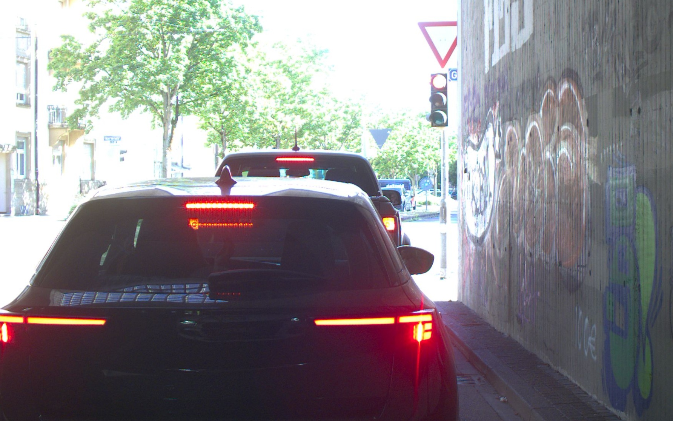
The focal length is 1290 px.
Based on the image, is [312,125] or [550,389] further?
[312,125]

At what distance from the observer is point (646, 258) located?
24.1ft

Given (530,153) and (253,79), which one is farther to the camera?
(253,79)

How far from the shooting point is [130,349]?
428cm

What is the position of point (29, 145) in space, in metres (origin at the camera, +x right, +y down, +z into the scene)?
(-13.90, -2.91, 58.69)

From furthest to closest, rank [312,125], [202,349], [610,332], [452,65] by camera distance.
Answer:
[312,125], [452,65], [610,332], [202,349]

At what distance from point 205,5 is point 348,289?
5089 cm

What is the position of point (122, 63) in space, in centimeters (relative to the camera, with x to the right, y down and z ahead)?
(-949, -644, 5729)

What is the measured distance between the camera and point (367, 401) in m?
4.27

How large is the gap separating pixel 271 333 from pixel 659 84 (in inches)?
142

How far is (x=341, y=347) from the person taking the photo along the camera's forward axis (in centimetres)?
428

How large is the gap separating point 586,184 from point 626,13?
1.62 metres

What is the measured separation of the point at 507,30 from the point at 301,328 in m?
8.90

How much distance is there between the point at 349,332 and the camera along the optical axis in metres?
4.30

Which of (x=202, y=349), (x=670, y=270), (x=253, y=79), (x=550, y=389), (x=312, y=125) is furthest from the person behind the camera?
(x=312, y=125)

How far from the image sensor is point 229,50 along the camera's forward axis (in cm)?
5615

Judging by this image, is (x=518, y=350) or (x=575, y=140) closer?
(x=575, y=140)

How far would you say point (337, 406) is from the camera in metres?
4.24

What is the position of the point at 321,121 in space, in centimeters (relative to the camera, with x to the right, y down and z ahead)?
(-87, -532, 7813)

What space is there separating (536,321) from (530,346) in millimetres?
371

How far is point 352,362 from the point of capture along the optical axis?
424 centimetres

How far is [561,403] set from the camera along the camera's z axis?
861cm

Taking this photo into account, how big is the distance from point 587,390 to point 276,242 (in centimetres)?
483
